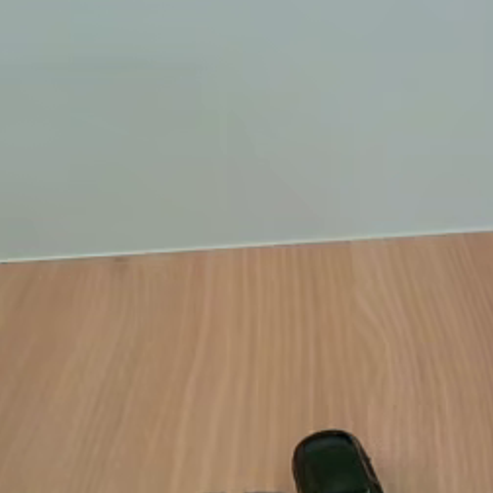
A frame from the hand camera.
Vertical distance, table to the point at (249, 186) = 3.8 cm
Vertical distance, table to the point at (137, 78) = 10.1 cm
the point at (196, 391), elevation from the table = 0.0 cm
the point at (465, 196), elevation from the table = 2.3 cm
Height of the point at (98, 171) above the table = 5.2 cm
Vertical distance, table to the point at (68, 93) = 9.6 cm
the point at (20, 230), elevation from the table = 2.0 cm
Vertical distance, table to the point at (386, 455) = 0.0 cm
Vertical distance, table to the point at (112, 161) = 5.7 cm
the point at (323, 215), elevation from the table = 1.6 cm
